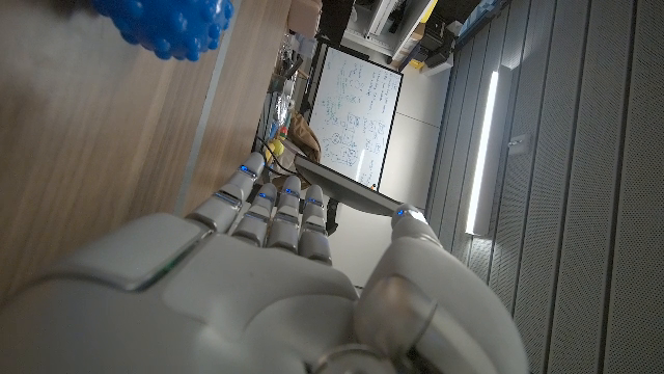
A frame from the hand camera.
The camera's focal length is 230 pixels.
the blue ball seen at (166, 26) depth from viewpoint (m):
0.10
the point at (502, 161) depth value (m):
1.73
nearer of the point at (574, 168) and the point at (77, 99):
point at (77, 99)
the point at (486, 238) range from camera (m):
1.69
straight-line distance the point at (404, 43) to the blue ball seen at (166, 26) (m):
2.67
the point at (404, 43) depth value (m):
2.28
